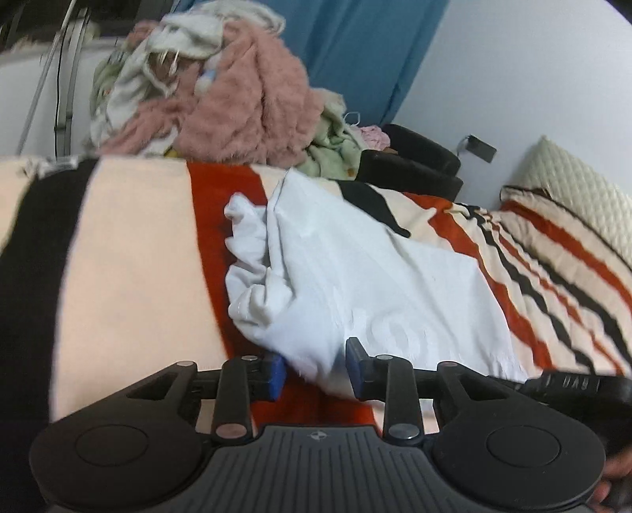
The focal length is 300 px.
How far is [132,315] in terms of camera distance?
16.6 centimetres

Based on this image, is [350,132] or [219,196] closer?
[219,196]

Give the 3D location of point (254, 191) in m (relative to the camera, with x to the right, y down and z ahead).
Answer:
(-0.078, -0.103, 0.349)

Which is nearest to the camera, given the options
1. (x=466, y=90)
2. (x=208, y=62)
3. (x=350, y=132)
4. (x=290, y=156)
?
(x=208, y=62)

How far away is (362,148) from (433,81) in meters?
0.978

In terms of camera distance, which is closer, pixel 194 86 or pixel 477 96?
pixel 194 86

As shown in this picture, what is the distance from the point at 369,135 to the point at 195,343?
1.340m

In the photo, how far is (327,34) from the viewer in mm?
1141

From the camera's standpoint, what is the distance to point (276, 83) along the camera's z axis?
76.6 cm

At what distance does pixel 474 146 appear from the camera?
134.6 centimetres

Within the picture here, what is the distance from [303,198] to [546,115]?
1.535 m

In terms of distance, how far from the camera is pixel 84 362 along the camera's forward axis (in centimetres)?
12.4

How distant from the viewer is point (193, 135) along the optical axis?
0.688 m

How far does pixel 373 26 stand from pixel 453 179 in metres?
0.999

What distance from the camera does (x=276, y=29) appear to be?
77.9cm

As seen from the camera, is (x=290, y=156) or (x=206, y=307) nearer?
(x=206, y=307)

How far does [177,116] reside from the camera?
0.726 meters

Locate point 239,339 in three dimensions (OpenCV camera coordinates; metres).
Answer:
(-0.056, 0.045, 0.202)

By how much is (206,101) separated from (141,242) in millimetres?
658

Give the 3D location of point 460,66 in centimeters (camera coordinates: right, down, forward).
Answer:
(85.0, -125.1, 127.8)

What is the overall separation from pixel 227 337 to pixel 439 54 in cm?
204.6

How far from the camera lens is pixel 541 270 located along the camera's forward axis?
71.3 cm

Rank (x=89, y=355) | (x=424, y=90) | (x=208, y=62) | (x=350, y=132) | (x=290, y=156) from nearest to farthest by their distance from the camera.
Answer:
(x=89, y=355) → (x=208, y=62) → (x=290, y=156) → (x=350, y=132) → (x=424, y=90)
